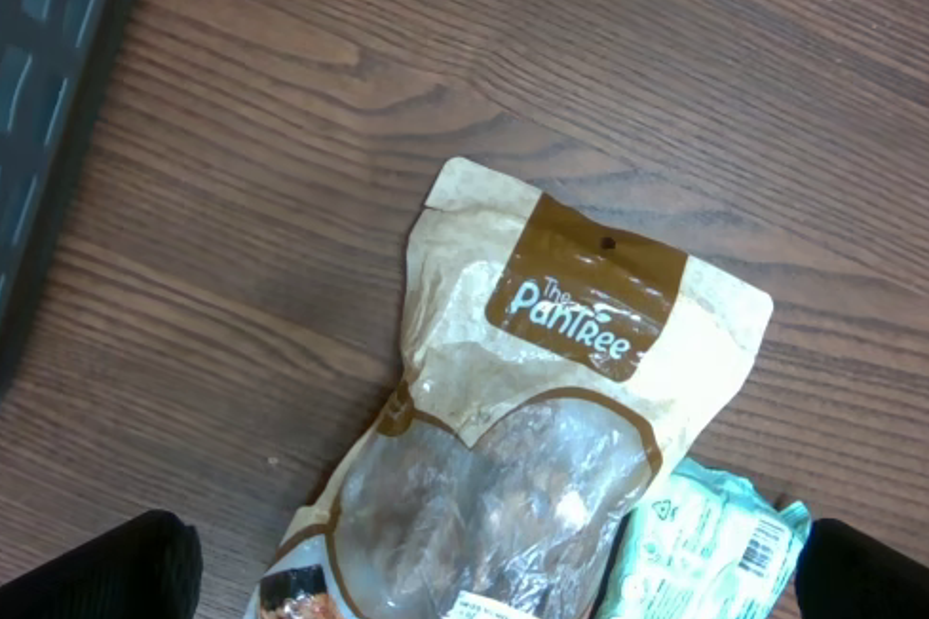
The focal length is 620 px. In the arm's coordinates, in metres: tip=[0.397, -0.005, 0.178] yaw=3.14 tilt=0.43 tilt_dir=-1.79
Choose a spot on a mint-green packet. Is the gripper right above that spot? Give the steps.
Mint-green packet: at (709, 549)
Going straight down, the gripper lands at: (452, 402)
Offset right in the image ≈ 0.113 m
Offset up in the image ≈ -0.068 m
Image right, in the arm's axes = (cos(yaw), sin(yaw)) = (cos(3.14), sin(3.14)) = (-1.000, 0.002)
Image up, in the arm's axes = (-sin(yaw), cos(yaw)) = (-0.002, -1.000)
Move = offset right × image right + offset up × image up = 0.113 × (-1.000, 0.002) + (-0.068) × (-0.002, -1.000) = (-0.113, 0.068) m
Target = tip + move = (0.397, -0.005) + (-0.113, 0.068) = (0.284, 0.063) m
Length of the move = √((-0.113)² + 0.068²) = 0.132 m
Lined up (within 0.02 m)? 0.132 ≥ 0.02, so no
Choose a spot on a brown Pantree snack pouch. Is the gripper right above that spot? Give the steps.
Brown Pantree snack pouch: at (584, 337)
Going straight down, the gripper lands at: (452, 402)
Offset right in the image ≈ 0.054 m
Offset up in the image ≈ 0.025 m
Image right, in the arm's axes = (cos(yaw), sin(yaw)) = (cos(3.14), sin(3.14)) = (-1.000, 0.002)
Image up, in the arm's axes = (-sin(yaw), cos(yaw)) = (-0.002, -1.000)
Move = offset right × image right + offset up × image up = 0.054 × (-1.000, 0.002) + 0.025 × (-0.002, -1.000) = (-0.054, -0.025) m
Target = tip + move = (0.397, -0.005) + (-0.054, -0.025) = (0.343, -0.030) m
Length of the move = √((-0.054)² + (-0.025)²) = 0.060 m
Lined up (within 0.02 m)? 0.060 ≥ 0.02, so no
